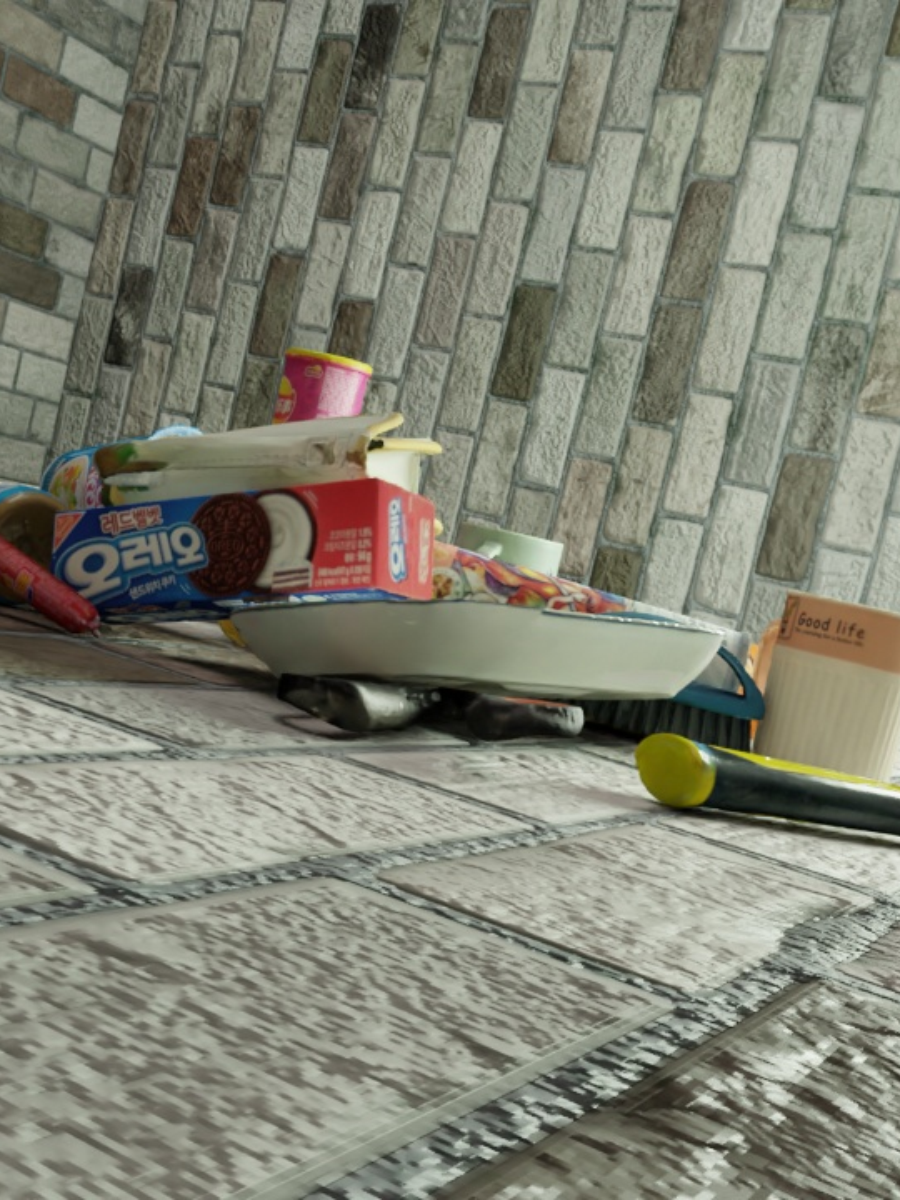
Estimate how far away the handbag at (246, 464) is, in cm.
81.3
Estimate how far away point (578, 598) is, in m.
0.930
